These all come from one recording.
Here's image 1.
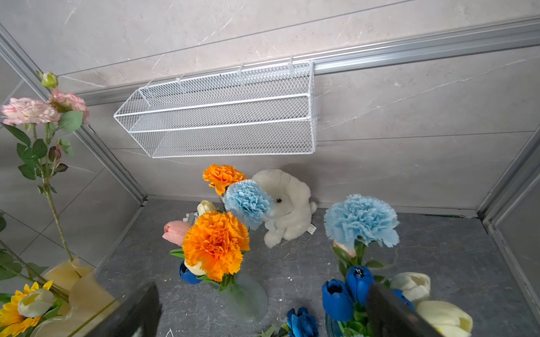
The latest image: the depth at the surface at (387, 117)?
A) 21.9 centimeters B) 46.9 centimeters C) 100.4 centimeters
B) 46.9 centimeters
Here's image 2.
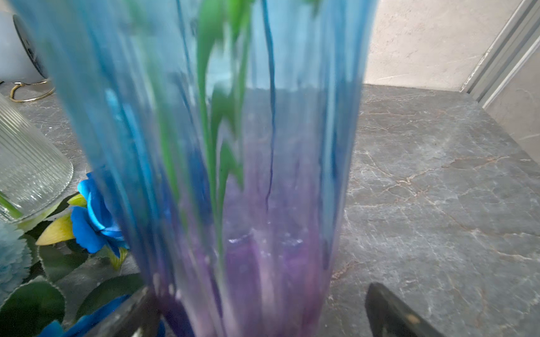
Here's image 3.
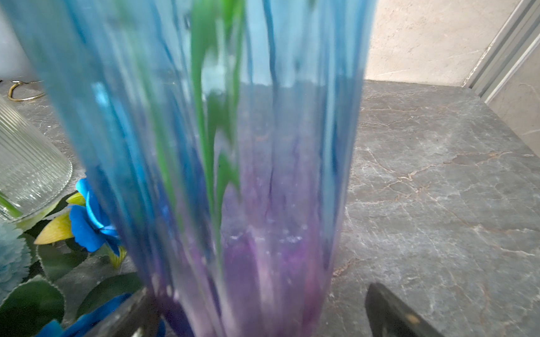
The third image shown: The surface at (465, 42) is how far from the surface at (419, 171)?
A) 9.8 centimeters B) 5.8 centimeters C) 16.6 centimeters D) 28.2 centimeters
D) 28.2 centimeters
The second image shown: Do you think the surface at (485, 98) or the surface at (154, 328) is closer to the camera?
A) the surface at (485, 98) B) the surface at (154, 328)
B) the surface at (154, 328)
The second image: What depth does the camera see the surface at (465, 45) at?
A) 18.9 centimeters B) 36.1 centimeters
B) 36.1 centimeters
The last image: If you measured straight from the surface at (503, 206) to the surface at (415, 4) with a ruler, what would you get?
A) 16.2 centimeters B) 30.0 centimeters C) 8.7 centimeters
B) 30.0 centimeters
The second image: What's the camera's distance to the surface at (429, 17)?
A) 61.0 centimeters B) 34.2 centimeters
B) 34.2 centimeters
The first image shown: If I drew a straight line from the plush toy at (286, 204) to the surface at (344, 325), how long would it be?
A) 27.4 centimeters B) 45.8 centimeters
A) 27.4 centimeters
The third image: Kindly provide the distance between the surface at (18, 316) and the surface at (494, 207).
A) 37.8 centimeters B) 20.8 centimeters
A) 37.8 centimeters
